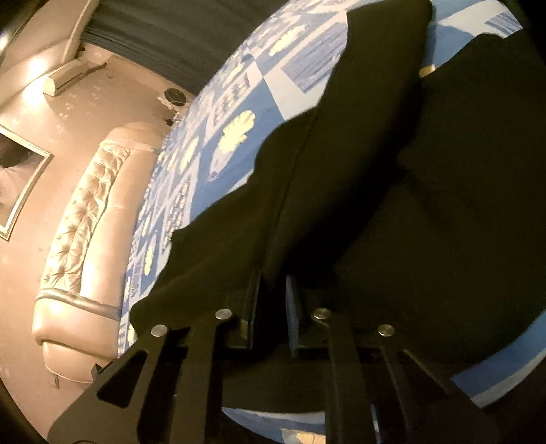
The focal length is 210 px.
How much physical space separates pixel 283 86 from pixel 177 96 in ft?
8.76

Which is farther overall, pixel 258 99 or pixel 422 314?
pixel 258 99

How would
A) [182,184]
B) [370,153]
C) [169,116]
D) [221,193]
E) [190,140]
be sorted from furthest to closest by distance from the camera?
1. [169,116]
2. [190,140]
3. [182,184]
4. [221,193]
5. [370,153]

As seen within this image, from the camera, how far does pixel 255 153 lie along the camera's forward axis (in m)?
0.24

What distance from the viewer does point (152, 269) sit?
19.41 inches

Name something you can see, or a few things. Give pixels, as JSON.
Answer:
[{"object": "tufted headboard", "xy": [85, 219]}]

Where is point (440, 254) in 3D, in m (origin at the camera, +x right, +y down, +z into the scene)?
(0.077, 0.016, 0.073)

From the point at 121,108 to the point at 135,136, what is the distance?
85.5cm

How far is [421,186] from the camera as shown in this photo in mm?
89

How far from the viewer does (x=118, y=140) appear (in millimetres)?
1274

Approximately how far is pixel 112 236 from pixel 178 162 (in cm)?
69.6

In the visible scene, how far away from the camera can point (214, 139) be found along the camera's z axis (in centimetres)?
41.5

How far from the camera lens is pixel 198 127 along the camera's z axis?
652 millimetres

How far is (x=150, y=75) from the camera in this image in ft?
6.77

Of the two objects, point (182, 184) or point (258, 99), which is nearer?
point (258, 99)

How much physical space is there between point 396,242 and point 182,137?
3.417 feet

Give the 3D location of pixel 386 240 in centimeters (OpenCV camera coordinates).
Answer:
(5.7, 1.0, 9.5)

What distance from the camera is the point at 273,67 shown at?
0.34 m
